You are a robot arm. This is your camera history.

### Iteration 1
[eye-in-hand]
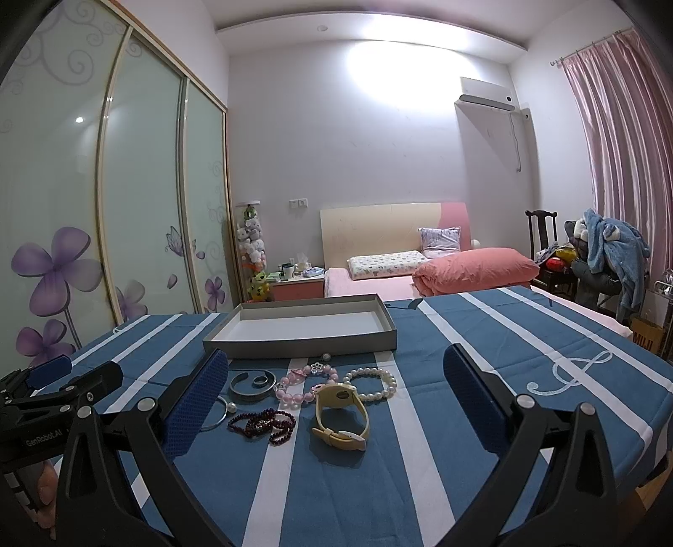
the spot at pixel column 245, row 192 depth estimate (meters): 2.37
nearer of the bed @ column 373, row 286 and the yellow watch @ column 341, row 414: yellow watch

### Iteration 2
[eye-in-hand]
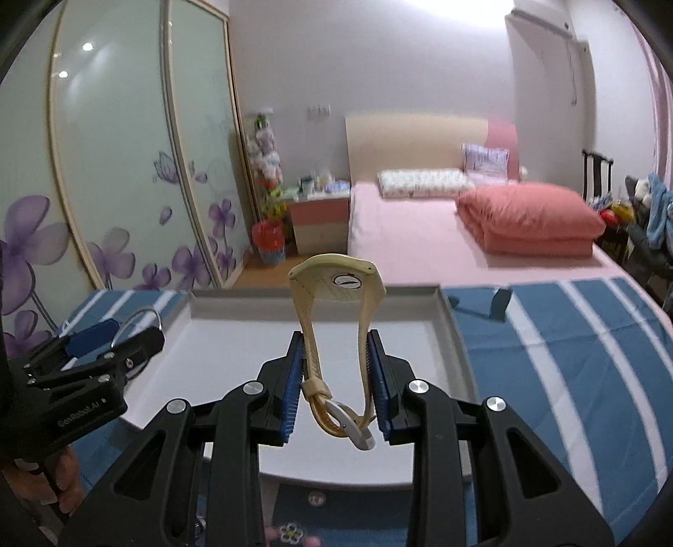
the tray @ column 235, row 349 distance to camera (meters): 0.27
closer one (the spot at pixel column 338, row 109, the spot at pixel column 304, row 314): spot at pixel column 304, row 314
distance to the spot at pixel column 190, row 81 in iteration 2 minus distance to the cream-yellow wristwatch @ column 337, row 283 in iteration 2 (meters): 1.00
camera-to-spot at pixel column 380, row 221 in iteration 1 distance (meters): 2.38
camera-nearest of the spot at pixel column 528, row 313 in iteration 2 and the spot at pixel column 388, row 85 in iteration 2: spot at pixel column 528, row 313 in iteration 2
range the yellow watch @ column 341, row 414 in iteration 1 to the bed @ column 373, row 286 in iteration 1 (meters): 1.60
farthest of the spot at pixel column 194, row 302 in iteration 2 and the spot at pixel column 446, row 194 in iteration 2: spot at pixel column 446, row 194 in iteration 2
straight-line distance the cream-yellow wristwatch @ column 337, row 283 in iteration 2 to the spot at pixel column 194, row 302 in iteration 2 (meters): 0.28
